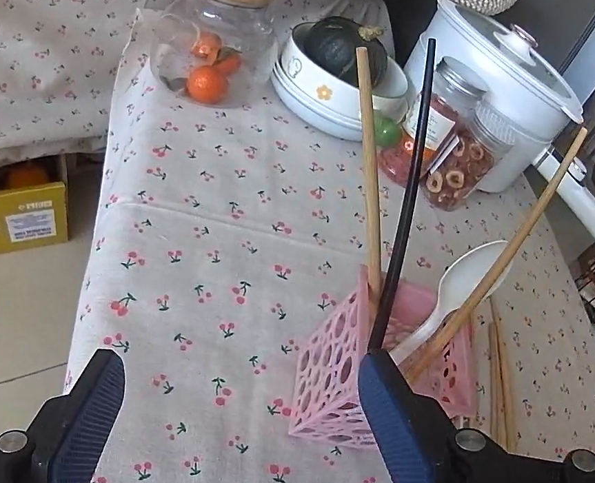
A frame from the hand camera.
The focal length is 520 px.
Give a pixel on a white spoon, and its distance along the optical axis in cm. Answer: <464, 279>, 23.1 cm
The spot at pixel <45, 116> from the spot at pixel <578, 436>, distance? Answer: 75.9 cm
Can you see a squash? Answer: yes
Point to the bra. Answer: I don't see the bra anywhere in the frame.
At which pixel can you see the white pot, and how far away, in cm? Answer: <505, 86>, 40.8 cm
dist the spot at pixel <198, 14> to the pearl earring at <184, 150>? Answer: I can't spot any pearl earring.
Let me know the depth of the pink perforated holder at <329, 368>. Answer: 23.5 cm
